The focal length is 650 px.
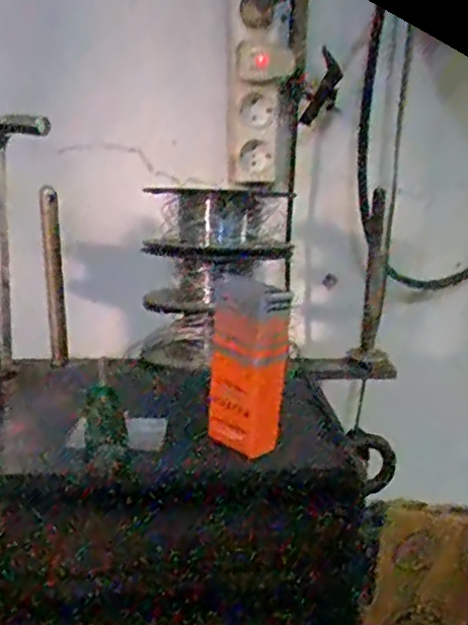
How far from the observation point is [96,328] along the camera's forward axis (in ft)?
2.79

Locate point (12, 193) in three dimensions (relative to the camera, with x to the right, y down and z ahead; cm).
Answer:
(-28.6, -15.3, 85.8)

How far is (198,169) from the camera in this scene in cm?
83.6

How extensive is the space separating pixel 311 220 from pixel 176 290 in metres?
0.35

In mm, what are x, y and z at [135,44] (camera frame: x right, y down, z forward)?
(-117, -317, 788)

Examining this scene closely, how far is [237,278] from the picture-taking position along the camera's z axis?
0.56 meters

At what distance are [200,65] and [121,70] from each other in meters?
0.10

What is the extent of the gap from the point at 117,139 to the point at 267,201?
337mm

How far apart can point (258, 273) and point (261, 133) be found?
27.9 cm

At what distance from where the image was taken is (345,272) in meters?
0.88

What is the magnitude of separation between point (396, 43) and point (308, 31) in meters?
0.10

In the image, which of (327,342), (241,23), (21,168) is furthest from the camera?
(327,342)

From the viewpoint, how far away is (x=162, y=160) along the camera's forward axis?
2.717 feet

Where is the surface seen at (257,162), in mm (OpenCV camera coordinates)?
(30, -183, 804)

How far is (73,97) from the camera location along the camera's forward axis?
0.81 metres

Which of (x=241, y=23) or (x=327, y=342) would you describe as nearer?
(x=241, y=23)

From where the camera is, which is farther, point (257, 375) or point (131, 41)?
point (131, 41)

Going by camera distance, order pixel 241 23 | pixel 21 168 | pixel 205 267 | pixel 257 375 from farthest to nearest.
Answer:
1. pixel 21 168
2. pixel 241 23
3. pixel 205 267
4. pixel 257 375

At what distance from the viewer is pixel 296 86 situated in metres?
0.78

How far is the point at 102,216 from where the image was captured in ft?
2.81

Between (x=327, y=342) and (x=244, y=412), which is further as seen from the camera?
(x=327, y=342)

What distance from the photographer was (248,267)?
56.0 centimetres

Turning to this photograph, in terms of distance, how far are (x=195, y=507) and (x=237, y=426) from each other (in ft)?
0.20
